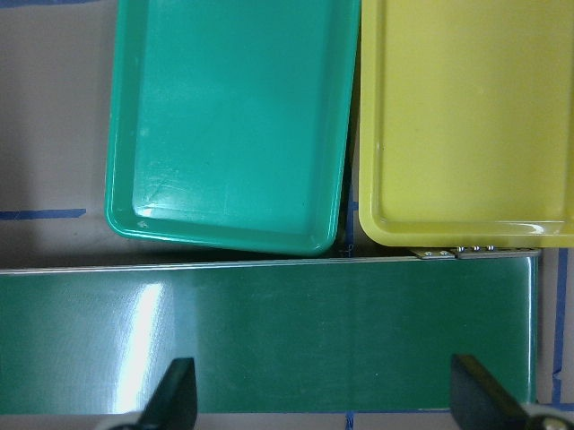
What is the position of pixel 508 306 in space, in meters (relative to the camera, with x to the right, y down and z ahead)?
(0.209, 0.088, 0.398)

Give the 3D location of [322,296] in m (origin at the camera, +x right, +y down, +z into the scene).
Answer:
(0.033, 0.079, 0.405)

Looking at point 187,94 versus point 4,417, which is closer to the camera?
point 187,94

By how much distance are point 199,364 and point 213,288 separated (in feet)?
0.261

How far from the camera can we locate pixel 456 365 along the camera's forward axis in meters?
0.139

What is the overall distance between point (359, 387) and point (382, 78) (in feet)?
1.052

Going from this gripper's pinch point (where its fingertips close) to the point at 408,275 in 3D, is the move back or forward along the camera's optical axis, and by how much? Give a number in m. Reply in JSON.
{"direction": "forward", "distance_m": 0.240}

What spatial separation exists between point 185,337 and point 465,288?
277 millimetres

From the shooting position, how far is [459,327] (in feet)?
1.317

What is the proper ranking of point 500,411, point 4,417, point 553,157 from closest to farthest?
point 500,411
point 553,157
point 4,417

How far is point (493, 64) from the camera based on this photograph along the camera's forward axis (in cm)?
44.5

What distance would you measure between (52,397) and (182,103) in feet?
1.106

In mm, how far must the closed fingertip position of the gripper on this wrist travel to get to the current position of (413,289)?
264

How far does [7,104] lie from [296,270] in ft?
1.249

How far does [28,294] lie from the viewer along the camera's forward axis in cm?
41.6

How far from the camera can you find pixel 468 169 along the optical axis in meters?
0.456

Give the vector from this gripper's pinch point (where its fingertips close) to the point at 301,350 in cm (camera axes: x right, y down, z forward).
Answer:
(0.1, 7.6, 25.0)

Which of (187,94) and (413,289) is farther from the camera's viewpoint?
(187,94)

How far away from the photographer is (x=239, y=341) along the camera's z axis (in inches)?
16.23

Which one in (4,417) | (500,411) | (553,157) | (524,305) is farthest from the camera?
(4,417)

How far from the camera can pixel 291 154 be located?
1.515 feet

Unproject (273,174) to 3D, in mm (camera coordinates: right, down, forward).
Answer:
(-17, -46, 464)

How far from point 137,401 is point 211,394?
0.250ft

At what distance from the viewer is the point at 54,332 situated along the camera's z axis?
1.375 ft

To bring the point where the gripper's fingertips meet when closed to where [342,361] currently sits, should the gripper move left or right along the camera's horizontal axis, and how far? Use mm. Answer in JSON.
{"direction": "right", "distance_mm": 40}

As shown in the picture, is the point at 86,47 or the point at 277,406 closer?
the point at 277,406

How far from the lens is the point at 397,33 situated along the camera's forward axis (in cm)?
44.5
